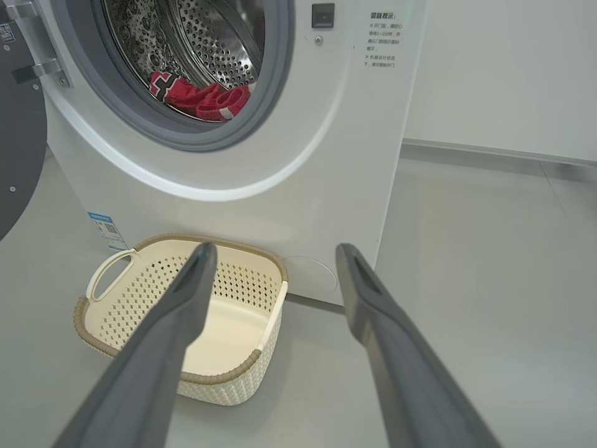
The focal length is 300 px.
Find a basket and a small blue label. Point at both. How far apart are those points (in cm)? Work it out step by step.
Basket: pixel (229, 353), depth ≈ 49.7 cm
Small blue label: pixel (102, 221), depth ≈ 60.3 cm
Gap across the image ≈ 34.7 cm
Depth gap = 60.3 − 49.7 = 10.6 cm
Distance = √(gap across the image² + depth gap²) = √(34.7² + 10.6²) = 36.3 cm
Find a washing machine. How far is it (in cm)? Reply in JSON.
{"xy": [0, 78], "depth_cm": 35.9}
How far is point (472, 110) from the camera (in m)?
0.759
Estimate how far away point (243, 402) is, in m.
0.451
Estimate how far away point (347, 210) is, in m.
0.401
